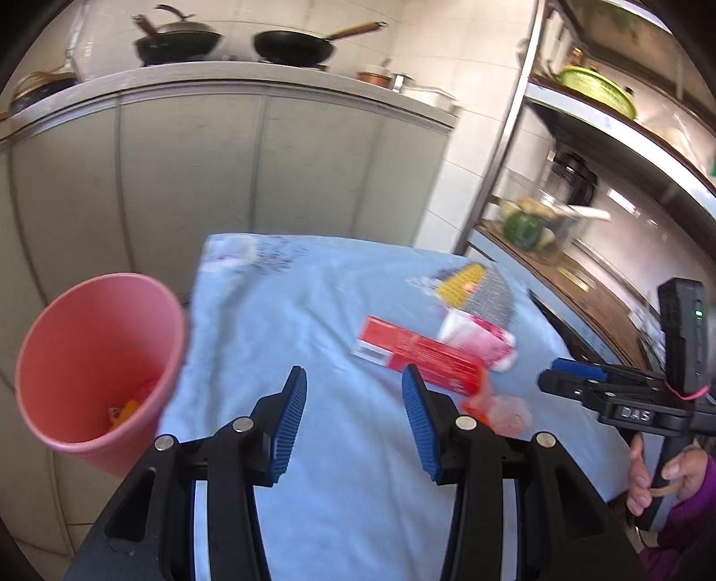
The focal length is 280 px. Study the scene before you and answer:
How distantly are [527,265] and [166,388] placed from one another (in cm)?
61.9

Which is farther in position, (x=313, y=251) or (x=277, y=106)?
(x=277, y=106)

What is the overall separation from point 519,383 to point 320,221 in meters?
0.82

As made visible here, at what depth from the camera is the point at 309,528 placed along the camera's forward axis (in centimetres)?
13.5

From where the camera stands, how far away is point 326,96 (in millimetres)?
625

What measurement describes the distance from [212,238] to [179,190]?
420mm

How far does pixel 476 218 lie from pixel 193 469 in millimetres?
666

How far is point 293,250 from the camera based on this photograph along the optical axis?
36.1 centimetres

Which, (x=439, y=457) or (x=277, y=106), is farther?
(x=277, y=106)

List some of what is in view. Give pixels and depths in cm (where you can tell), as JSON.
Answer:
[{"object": "pink bin", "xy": [94, 358]}, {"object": "blue-clothed table", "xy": [313, 313], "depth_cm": 29.4}]

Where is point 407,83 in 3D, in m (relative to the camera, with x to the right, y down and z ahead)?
(0.234, -0.999, 0.946)

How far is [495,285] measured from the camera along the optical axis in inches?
13.89

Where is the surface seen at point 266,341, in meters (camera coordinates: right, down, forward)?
(-0.085, 0.036, 0.251)

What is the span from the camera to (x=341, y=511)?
14.9cm

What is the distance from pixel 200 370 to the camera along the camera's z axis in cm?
19.8

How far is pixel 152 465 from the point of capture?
0.05 m

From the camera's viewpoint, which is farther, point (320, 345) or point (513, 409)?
point (320, 345)

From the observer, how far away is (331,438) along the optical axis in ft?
0.63
